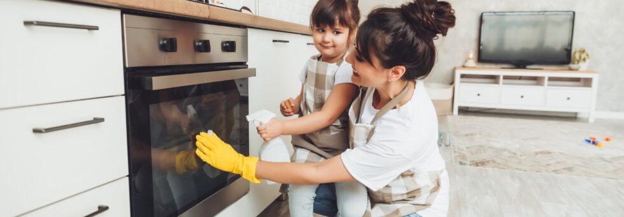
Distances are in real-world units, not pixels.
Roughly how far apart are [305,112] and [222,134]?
0.92 feet

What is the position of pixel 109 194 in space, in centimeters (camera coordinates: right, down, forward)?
(-45, 19, 92)

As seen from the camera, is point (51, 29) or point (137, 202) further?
point (137, 202)

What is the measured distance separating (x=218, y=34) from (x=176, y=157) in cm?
40

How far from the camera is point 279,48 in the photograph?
5.63 feet

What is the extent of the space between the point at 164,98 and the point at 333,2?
567 millimetres

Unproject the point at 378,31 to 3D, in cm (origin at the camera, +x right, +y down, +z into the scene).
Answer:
(15, -17, 91)

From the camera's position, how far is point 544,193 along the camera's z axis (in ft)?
7.17

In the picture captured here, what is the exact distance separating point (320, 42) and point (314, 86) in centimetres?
14

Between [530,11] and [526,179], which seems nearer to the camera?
[526,179]

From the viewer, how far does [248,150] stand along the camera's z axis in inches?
59.9

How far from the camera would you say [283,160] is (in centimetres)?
115

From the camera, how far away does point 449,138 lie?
3.33 metres

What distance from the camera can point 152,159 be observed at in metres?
1.03

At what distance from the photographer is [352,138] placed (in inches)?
43.6

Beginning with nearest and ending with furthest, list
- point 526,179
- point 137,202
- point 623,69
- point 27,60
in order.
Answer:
point 27,60 < point 137,202 < point 526,179 < point 623,69

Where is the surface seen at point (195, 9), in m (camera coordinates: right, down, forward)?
(-0.31, -0.26, 1.10)

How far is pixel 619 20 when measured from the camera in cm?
460

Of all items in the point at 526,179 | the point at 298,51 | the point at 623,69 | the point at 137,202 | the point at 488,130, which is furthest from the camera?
the point at 623,69

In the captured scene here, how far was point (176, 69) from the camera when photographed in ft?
3.63

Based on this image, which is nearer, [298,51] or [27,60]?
[27,60]

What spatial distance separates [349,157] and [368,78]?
0.20m

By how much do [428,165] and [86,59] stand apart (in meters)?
0.82
